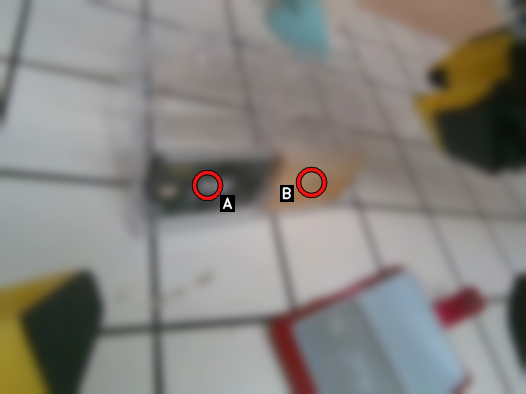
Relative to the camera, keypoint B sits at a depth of 361 millimeters.
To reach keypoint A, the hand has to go left.
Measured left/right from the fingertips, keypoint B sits 8 millimeters right.
